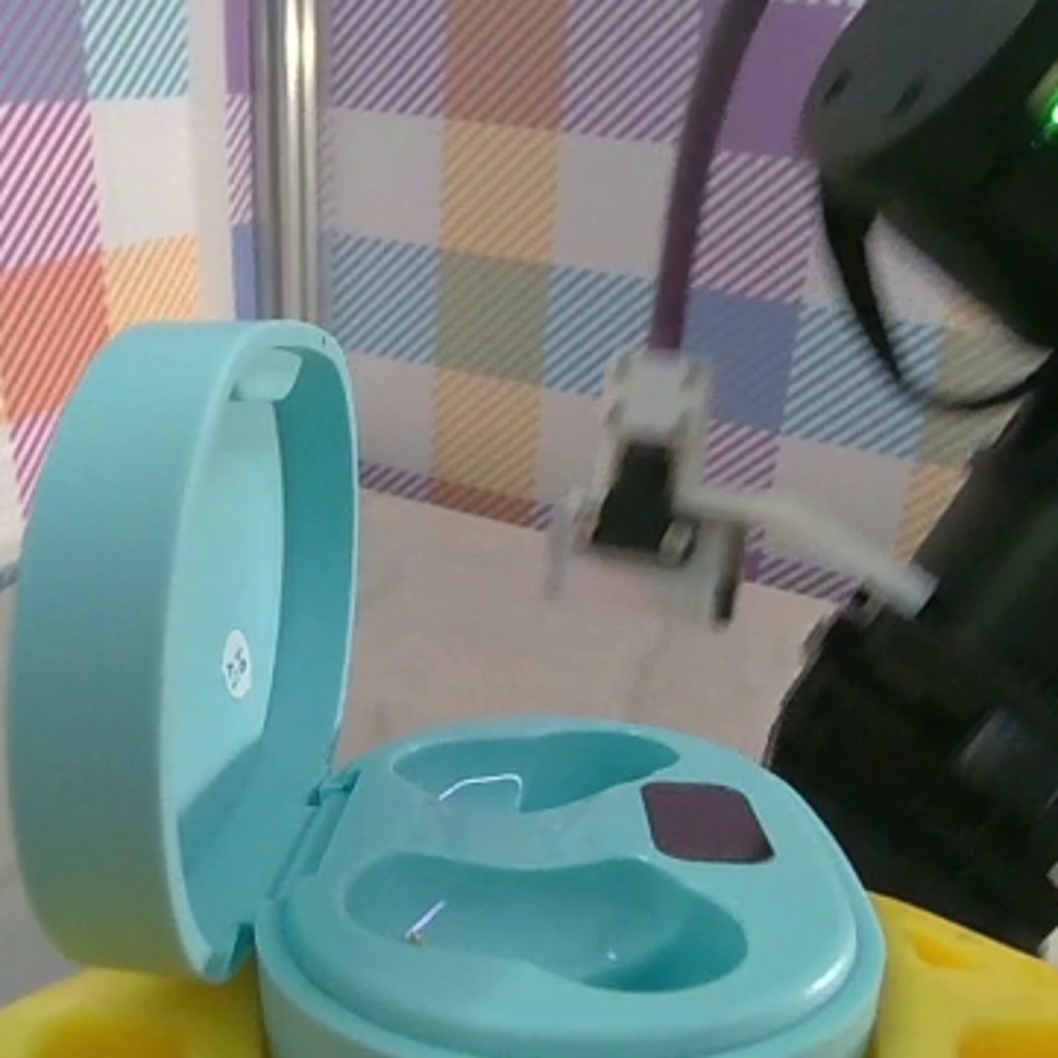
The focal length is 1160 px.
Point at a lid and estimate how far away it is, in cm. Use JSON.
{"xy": [159, 860], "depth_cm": 5.5}
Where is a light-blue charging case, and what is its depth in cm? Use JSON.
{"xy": [552, 1027], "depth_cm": 5.6}
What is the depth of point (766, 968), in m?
0.061
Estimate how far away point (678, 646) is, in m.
0.650
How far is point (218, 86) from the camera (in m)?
0.777
